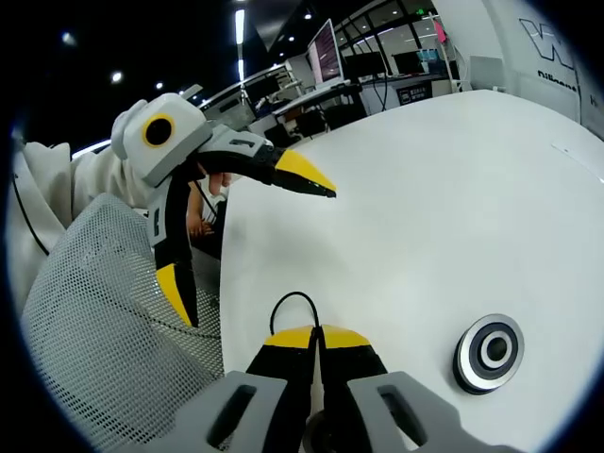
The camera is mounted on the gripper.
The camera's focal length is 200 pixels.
Calculate the distance from pixel (381, 259) to pixel (458, 159).
(A) 30.5 centimeters (B) 83.1 centimeters (C) 18.5 centimeters (D) 50.4 centimeters

C

I want to know how far pixel (260, 311) is from pixel (211, 177).
(A) 25.1 centimeters (B) 13.9 centimeters

B

Work out how far pixel (260, 72) is from pixel (382, 356).
(A) 3179.2 centimeters (B) 1759.6 centimeters (C) 973.9 centimeters (D) 539.0 centimeters

D

